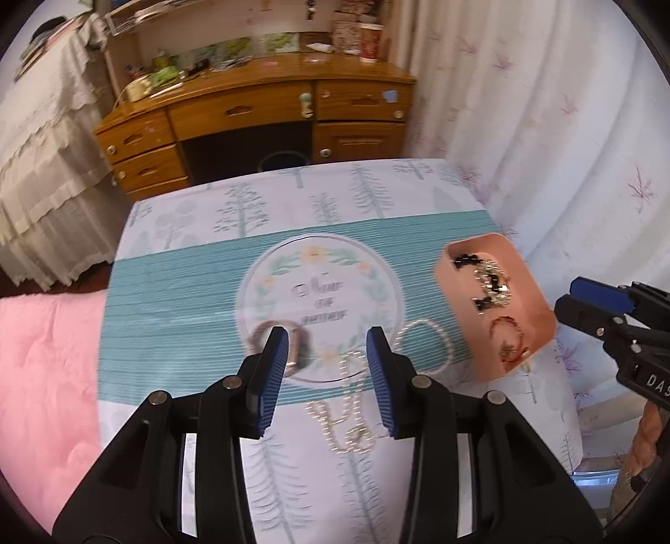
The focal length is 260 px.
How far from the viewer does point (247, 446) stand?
0.207 meters

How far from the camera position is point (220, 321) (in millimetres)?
286

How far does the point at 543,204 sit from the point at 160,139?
1139 millimetres

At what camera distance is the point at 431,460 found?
0.145ft

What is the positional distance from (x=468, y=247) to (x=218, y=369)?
0.356 m

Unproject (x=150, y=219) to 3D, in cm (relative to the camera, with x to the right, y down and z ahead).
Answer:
(-31.8, -7.8, 37.7)

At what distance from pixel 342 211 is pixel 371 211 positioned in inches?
1.81

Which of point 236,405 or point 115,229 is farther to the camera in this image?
point 115,229

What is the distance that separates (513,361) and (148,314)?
484mm

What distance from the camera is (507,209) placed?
489mm

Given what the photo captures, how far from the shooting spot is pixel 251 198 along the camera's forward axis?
40.1 cm

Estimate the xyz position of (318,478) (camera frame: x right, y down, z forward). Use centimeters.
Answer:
(-1.0, 21.6, 19.2)

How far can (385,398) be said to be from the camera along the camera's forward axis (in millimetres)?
76

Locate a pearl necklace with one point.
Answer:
(423, 347)

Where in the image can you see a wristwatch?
[294,342]

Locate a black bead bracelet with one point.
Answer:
(467, 262)

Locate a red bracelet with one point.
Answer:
[509,339]

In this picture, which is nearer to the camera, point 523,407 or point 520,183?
point 523,407

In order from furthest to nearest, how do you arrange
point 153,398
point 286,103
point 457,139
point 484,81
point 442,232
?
point 286,103, point 457,139, point 484,81, point 442,232, point 153,398

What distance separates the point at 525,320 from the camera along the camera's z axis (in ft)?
0.928

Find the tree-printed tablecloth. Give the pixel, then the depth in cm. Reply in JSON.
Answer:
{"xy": [293, 201], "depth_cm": 39.8}

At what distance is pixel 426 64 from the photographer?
613 millimetres

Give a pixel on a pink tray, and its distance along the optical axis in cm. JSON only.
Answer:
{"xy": [532, 289], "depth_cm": 27.5}
